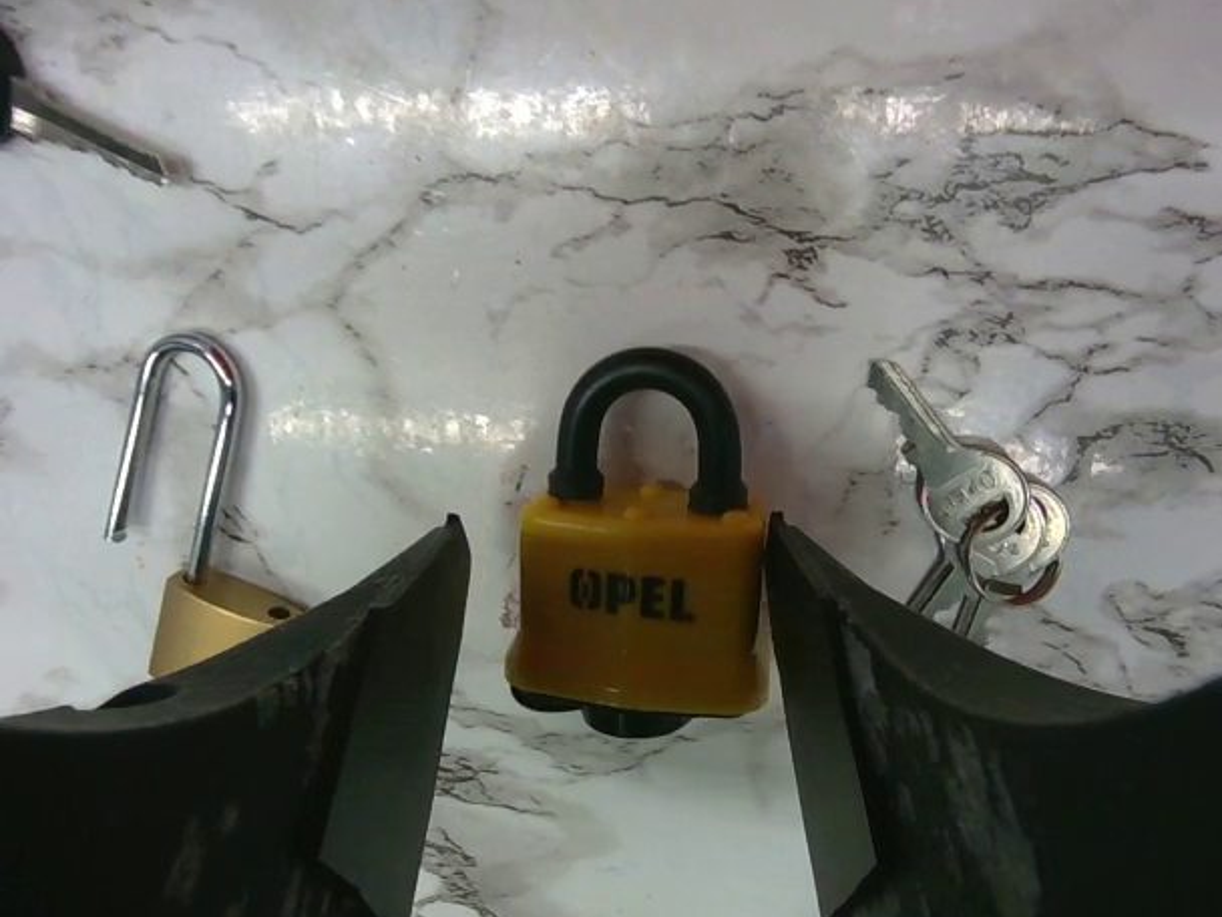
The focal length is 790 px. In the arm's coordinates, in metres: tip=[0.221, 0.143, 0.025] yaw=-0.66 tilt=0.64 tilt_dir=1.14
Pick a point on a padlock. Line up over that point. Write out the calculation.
Padlock: at (640, 636)
Where the gripper would land: (616, 549)
Error right in the image ≈ 0.006 m
Error up in the image ≈ -0.012 m
Image right, in the arm's axes = (cos(yaw), sin(yaw)) = (cos(-0.66), sin(-0.66)) = (0.790, -0.613)
Image up, in the arm's axes = (-sin(yaw), cos(yaw)) = (0.613, 0.790)
Move = error right × image right + error up × image up = 0.006 × (0.790, -0.613) + (-0.012) × (0.613, 0.790) = (-0.003, -0.013) m
Goal = tip + move = (0.221, 0.143) + (-0.003, -0.013) = (0.218, 0.130) m
Distance to move = √((-0.003)² + (-0.013)²) = 0.013 m
Already lined up (within 0.02 m)? 0.013 < 0.02, so yes
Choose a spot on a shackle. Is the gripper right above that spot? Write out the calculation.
Shackle: at (646, 369)
Where the gripper would land: (616, 549)
Error right in the image ≈ 0.005 m
Error up in the image ≈ 0.034 m
Image right, in the arm's axes = (cos(yaw), sin(yaw)) = (cos(-0.66), sin(-0.66)) = (0.790, -0.613)
Image up, in the arm's axes = (-sin(yaw), cos(yaw)) = (0.613, 0.790)
Move = error right × image right + error up × image up = 0.005 × (0.790, -0.613) + 0.034 × (0.613, 0.790) = (0.025, 0.024) m
Goal = tip + move = (0.221, 0.143) + (0.025, 0.024) = (0.246, 0.167) m
Distance to move = √(0.025² + 0.024²) = 0.035 m
Lined up (within 0.02 m)? 0.035 ≥ 0.02, so no
